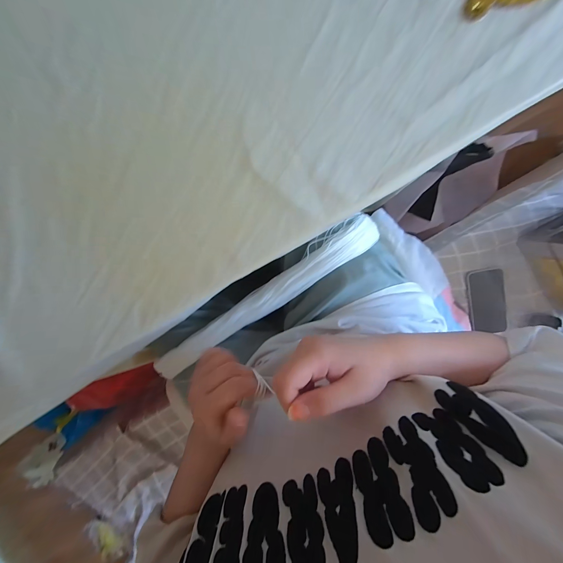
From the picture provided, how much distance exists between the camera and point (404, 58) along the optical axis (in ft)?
0.68

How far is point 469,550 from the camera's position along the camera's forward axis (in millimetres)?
149

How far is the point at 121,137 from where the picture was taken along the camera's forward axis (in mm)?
232

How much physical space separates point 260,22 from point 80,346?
334mm

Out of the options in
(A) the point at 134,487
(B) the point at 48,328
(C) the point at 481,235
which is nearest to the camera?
(B) the point at 48,328

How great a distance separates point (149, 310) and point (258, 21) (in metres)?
0.27

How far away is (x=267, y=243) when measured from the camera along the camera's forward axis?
23.3 centimetres

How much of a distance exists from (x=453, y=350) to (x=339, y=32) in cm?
32.3

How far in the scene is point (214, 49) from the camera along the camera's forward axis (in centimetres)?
21.4

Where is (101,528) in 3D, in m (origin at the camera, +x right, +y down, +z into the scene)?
(-0.837, 1.147, 1.192)

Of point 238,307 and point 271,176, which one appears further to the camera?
point 238,307

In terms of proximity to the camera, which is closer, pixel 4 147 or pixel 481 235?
pixel 4 147

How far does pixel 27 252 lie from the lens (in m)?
0.24

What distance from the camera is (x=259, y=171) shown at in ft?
0.74

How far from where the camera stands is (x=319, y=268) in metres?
0.44

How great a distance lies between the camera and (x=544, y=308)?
556 millimetres

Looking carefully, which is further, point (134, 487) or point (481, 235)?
point (134, 487)

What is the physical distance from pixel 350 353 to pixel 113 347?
0.749 feet

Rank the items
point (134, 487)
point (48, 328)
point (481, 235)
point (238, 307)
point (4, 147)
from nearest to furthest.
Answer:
1. point (4, 147)
2. point (48, 328)
3. point (238, 307)
4. point (481, 235)
5. point (134, 487)

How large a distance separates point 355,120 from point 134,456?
2.734ft

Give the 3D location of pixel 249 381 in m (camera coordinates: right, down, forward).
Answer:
(-0.030, 0.095, 0.245)

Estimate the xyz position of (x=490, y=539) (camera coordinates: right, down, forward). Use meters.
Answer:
(0.119, 0.147, 0.147)

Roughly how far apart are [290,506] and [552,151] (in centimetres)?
127.6
